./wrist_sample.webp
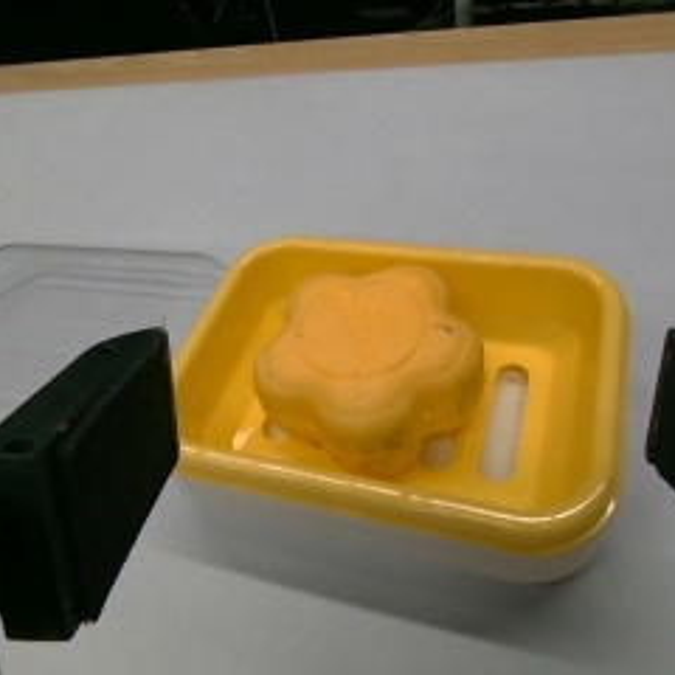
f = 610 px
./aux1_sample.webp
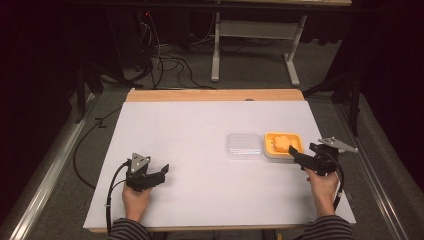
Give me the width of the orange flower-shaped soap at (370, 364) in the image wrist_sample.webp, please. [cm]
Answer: I'd estimate 5.8 centimetres.
